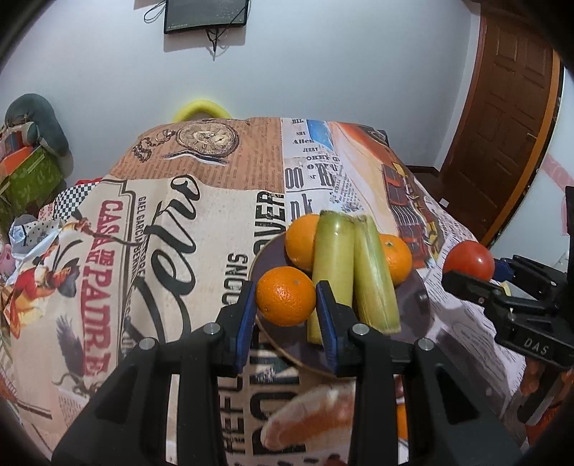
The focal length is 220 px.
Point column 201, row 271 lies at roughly 8.7 in from the camera.
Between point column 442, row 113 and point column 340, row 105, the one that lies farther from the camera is point column 442, row 113.
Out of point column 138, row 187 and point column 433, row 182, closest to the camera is point column 138, row 187.
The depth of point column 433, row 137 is 61.3 in.
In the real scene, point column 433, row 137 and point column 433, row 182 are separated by 17.3 in, point to point.
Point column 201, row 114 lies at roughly 38.2 in from the camera.
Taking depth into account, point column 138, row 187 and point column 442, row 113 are 85.4 in apart.
